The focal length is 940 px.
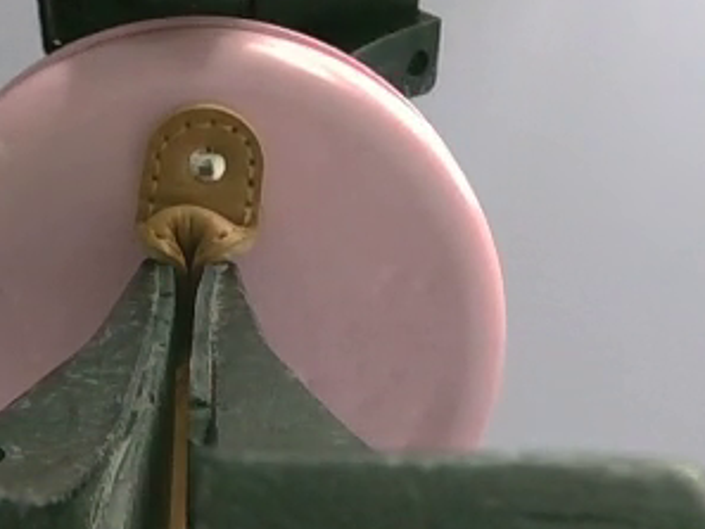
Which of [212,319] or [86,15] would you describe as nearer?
[212,319]

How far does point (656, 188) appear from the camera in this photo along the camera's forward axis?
0.811 m

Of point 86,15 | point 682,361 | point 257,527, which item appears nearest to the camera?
point 257,527

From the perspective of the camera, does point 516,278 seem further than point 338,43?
Yes

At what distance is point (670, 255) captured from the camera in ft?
2.630

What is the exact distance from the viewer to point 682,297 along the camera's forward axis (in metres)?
0.795

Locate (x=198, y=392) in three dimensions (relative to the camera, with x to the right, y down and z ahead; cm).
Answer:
(-1.5, 1.3, 9.3)

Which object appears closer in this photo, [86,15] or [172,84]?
[172,84]

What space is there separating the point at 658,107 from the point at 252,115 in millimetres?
735

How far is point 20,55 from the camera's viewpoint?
0.791 meters

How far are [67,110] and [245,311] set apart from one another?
0.054 m

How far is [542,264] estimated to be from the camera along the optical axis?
0.813 meters

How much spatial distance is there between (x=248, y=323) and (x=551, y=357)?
71.1 centimetres

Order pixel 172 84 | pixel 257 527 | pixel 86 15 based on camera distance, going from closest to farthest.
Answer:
pixel 257 527
pixel 172 84
pixel 86 15

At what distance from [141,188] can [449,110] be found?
28.43 inches

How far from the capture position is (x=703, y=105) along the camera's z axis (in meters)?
0.816

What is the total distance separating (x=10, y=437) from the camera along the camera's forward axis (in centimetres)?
7.8

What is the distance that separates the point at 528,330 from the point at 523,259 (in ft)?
0.195

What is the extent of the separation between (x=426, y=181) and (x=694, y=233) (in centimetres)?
70.0

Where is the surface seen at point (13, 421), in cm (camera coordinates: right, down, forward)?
(-3.0, 1.4, 8.2)

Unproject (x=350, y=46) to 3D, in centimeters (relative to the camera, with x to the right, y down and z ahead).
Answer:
(-0.1, -5.5, 23.3)

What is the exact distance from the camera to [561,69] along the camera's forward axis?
838mm

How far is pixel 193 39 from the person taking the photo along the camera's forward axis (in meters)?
0.150
